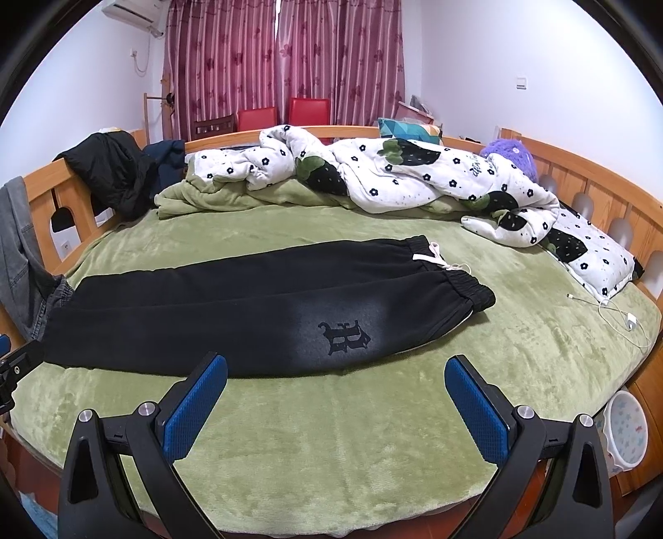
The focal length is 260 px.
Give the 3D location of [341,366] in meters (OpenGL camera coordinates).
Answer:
(0.007, -0.113, -0.332)

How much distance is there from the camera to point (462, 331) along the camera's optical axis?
15.29 inches

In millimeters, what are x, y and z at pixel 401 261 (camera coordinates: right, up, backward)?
(140, 46, -533)

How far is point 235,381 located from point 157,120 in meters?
2.779

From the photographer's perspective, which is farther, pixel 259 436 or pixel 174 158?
pixel 174 158

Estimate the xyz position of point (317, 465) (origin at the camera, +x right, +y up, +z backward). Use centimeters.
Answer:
(-2.1, -20.1, -22.9)

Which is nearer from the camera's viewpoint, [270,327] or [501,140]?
[270,327]

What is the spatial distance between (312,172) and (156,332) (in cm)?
65.8

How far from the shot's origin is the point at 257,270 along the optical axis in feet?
1.685

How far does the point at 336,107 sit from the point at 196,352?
7.965 feet

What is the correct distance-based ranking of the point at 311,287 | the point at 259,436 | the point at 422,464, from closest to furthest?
the point at 422,464, the point at 259,436, the point at 311,287

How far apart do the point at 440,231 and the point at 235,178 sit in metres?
0.680

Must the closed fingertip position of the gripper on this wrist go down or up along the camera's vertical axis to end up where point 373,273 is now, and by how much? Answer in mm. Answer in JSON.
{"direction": "up", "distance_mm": 55}

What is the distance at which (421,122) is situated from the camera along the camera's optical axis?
68.20 inches

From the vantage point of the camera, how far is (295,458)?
9.22 inches

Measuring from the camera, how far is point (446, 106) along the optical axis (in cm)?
163.8

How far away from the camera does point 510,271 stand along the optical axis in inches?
21.40

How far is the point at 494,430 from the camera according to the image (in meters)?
0.064

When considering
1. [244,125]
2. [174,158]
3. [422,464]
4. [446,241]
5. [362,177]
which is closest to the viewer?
[422,464]

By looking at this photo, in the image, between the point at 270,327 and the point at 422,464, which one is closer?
the point at 422,464

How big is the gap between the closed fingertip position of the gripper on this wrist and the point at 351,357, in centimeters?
21.9

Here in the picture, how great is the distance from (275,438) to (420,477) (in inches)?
6.79

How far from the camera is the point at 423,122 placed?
1770 mm

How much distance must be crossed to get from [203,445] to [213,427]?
0.094ft

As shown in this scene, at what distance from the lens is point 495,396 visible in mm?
76

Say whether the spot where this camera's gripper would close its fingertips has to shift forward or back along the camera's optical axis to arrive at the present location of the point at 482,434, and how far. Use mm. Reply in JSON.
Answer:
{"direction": "back", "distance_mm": 58}

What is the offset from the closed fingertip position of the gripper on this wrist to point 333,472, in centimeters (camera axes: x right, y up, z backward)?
(-0.4, -17.0, -9.4)
